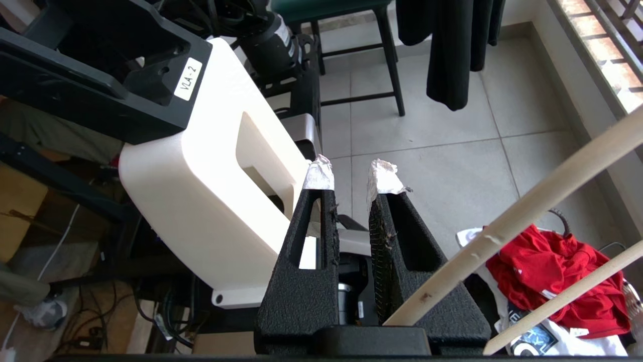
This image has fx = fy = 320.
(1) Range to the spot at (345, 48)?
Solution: Approx. 1.76 m
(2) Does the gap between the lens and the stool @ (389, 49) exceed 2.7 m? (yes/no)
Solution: No
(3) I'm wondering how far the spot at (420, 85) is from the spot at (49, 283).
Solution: Approx. 1.88 m
